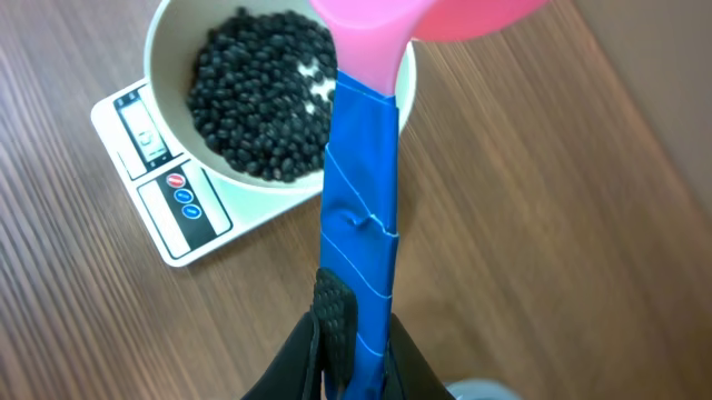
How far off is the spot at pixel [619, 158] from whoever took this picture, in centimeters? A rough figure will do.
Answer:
36 cm.
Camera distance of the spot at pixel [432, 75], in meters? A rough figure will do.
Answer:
0.35 m.
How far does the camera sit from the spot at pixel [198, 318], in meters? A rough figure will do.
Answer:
0.30 m.
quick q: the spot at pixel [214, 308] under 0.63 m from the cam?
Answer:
Yes.
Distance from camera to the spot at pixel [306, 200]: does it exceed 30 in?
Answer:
No.
